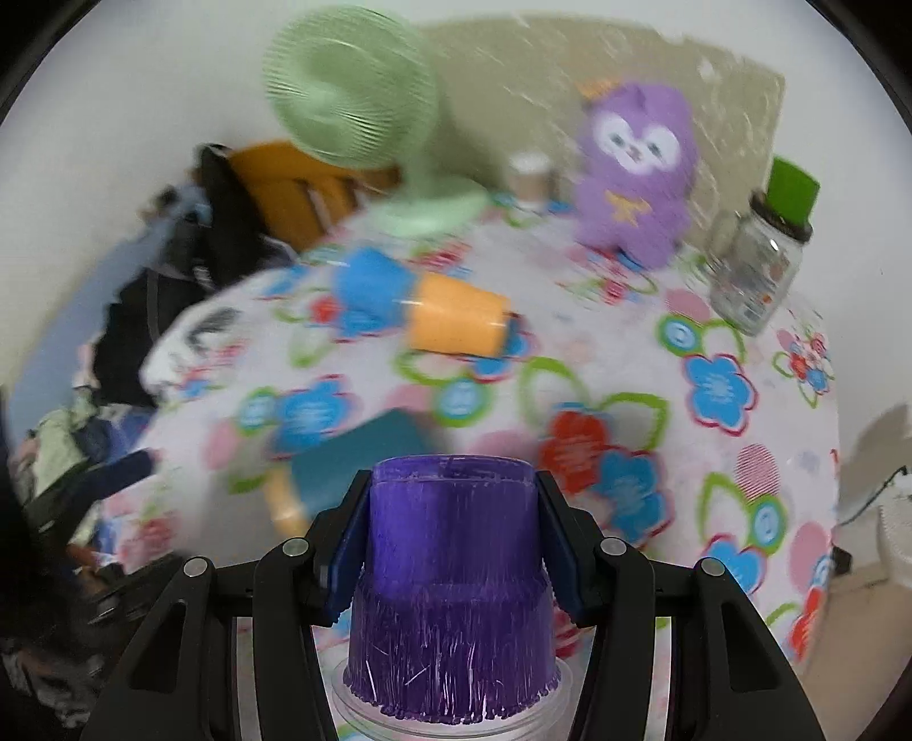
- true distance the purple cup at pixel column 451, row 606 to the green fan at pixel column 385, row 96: 38.2 centimeters.
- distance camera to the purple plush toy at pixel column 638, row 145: 25.7 centimeters.
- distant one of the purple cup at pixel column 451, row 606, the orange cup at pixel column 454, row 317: The orange cup.
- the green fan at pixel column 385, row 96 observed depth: 24.6 centimeters.
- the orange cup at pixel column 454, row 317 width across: 7.9 centimeters.
